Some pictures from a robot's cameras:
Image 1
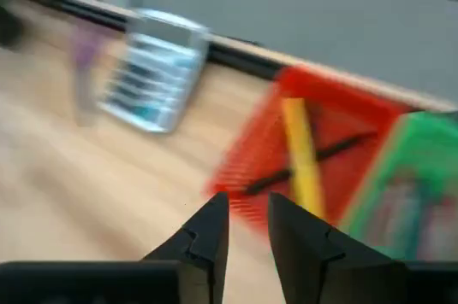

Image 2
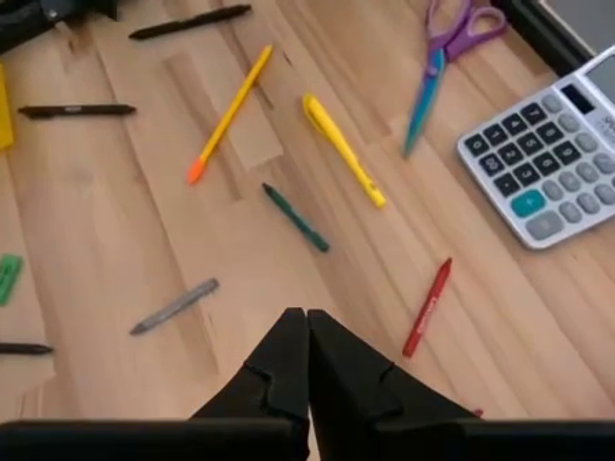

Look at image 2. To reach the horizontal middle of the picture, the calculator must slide left.
